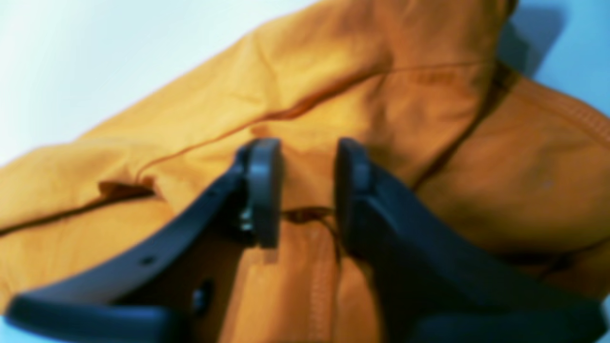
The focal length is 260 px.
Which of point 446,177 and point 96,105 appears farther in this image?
point 96,105

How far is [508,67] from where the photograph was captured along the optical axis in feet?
0.40

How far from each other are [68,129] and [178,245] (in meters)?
0.24

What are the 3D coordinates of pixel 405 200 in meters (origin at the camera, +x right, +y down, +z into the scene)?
(0.029, 0.008, 0.075)

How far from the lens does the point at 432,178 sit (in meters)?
0.11

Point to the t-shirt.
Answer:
[334, 71]

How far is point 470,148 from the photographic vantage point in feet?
0.39

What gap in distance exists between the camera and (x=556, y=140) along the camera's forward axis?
11.1cm

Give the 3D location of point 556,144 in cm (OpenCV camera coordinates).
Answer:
(10.7, -1.2, 11.1)

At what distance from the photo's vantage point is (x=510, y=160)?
0.11 metres

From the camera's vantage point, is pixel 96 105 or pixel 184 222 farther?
pixel 96 105

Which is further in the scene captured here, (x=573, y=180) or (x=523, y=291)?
(x=573, y=180)

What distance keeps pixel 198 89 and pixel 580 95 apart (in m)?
0.21

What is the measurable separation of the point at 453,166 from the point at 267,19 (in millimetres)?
150

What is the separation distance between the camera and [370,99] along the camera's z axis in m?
0.12

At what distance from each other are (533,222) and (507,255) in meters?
0.02

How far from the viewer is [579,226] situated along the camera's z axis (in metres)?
0.10

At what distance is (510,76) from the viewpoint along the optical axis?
0.399 feet
